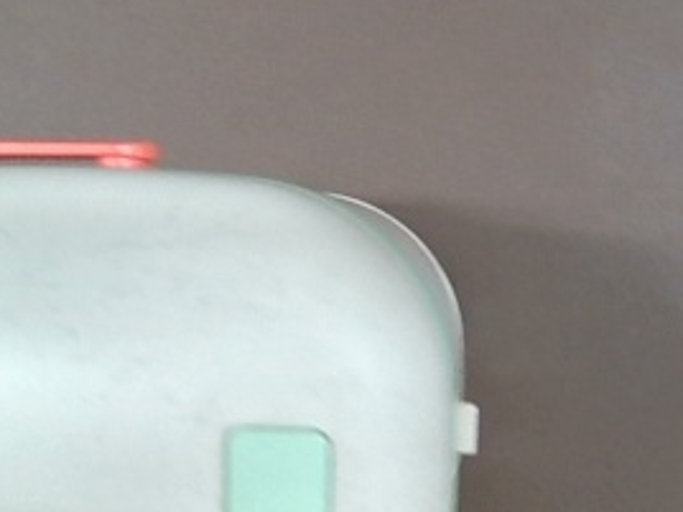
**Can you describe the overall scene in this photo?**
A pale, smooth object with a rounded corner fills the lower left of the view, with some coloured parts attached to it. Behind it is a plain grey-brown surface, with a soft shadow to the right.

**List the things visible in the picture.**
Pale rounded case, red bar, mint green panel, small white tab, grey-brown surface

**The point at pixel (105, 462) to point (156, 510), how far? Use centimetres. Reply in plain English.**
~1.7 cm

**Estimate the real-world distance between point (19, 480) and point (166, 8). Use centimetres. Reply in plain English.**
23.5 cm or so.

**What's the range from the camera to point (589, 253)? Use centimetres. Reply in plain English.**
Looks like 39.6 cm.

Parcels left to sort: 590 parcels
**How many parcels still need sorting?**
There are 590 parcels left to sort.

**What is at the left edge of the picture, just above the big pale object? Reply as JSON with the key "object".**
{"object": "red bar, possibly a handle"}

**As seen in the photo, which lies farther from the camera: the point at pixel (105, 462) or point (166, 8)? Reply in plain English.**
I think point (166, 8).

